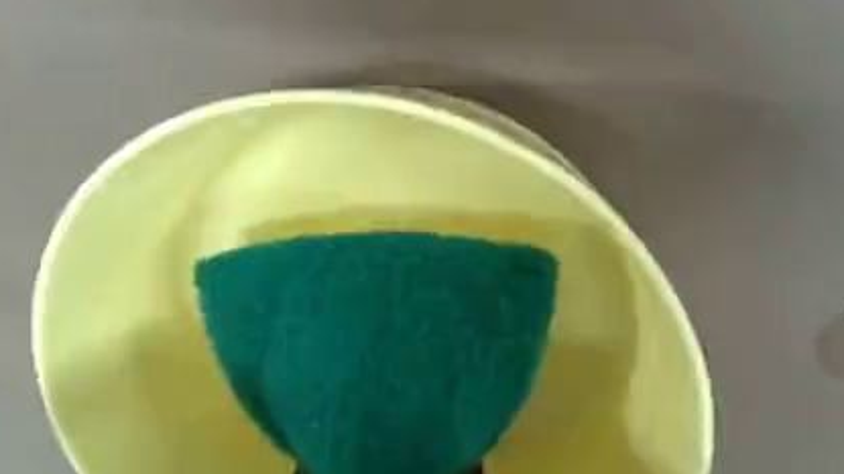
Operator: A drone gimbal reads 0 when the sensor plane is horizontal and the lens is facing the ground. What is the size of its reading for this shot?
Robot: 27 degrees
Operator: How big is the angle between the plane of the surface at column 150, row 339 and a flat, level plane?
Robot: 72 degrees
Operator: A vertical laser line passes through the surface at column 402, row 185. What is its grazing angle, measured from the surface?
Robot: 85 degrees
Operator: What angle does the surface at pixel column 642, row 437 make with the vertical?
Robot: 18 degrees
